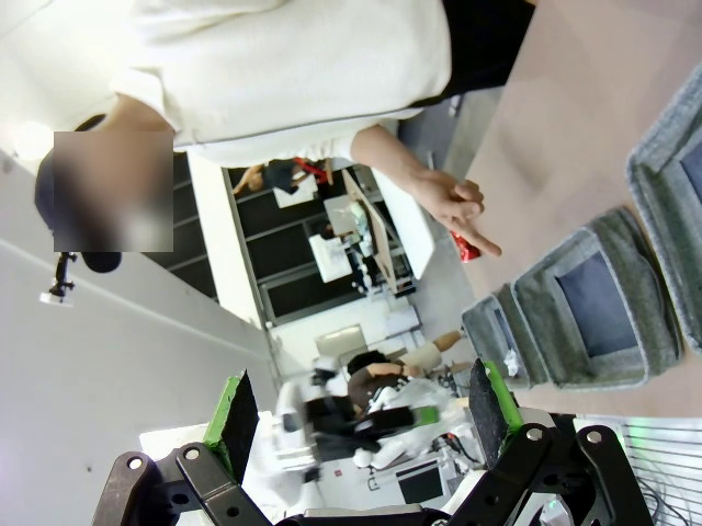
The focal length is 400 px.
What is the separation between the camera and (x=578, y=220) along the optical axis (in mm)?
553

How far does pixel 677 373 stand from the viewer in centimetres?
39.4

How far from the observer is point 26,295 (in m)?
1.50

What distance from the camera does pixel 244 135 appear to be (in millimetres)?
626

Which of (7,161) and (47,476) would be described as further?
(7,161)

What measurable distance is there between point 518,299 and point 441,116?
2765 mm

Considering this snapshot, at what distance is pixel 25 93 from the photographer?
2639mm

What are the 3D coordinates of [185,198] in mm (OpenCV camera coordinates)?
(-2195, -990, 5149)

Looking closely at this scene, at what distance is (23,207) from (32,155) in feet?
6.43

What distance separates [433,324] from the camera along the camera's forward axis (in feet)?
16.20

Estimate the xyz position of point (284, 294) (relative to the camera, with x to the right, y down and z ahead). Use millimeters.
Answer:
(-871, 320, 5603)

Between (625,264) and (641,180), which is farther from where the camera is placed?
(625,264)

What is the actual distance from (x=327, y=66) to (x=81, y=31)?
3284mm

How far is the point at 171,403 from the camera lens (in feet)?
8.45

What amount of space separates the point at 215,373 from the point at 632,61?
374.0 cm

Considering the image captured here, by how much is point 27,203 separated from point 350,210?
2.40 m

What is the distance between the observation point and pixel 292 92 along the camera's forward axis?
58.8cm

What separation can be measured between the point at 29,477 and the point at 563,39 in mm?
2082

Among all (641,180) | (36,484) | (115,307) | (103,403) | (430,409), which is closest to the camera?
(641,180)

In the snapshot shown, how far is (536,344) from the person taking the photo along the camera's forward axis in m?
0.65

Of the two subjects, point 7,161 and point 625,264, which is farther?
point 7,161

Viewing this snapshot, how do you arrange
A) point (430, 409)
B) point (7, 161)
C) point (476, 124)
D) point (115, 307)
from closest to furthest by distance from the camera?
point (430, 409) < point (7, 161) < point (115, 307) < point (476, 124)

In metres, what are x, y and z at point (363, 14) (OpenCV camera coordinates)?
(0.026, -0.392, 0.527)
